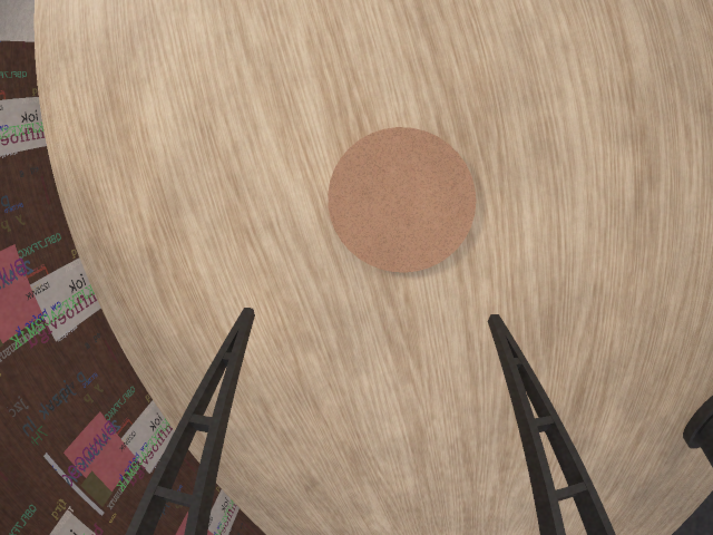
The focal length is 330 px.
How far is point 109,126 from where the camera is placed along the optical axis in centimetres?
19.4

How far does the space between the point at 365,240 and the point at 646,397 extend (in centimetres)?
31.2

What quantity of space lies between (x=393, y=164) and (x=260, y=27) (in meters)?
0.12

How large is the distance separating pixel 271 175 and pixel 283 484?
342 millimetres

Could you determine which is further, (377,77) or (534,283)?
(534,283)

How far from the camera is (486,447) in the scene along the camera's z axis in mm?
260

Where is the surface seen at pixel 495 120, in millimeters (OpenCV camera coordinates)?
(78, -83, 164)

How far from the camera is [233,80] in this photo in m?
0.17

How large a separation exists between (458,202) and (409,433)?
19.9cm

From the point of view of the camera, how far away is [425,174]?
0.18 m

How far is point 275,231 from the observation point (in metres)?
0.21

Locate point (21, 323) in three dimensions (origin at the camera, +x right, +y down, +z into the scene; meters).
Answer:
(-0.462, 0.078, 0.286)

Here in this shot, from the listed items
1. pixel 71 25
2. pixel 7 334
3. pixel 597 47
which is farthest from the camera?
pixel 7 334

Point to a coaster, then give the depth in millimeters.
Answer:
[401,200], 186 millimeters

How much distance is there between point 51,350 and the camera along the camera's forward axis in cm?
32.9

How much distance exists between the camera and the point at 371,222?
193 mm

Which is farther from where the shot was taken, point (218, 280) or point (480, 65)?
point (218, 280)

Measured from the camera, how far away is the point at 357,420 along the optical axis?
264mm
